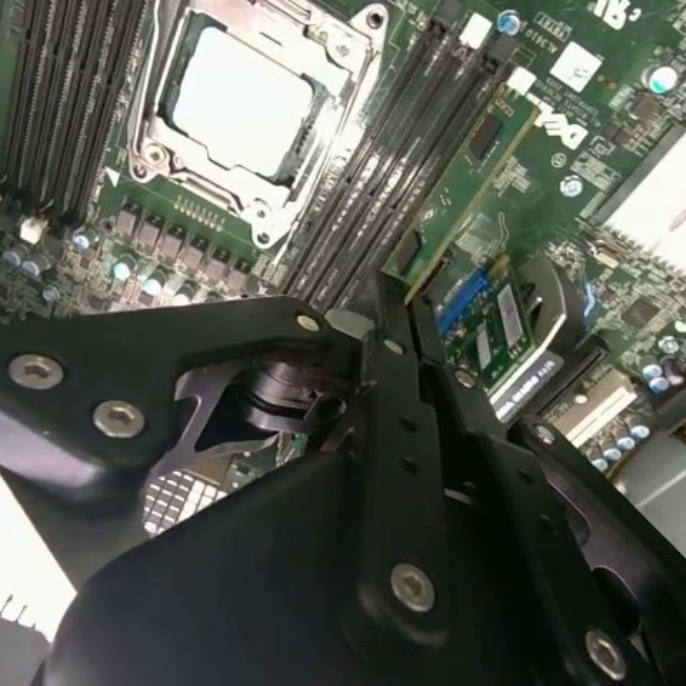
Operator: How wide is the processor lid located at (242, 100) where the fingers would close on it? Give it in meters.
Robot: 0.045
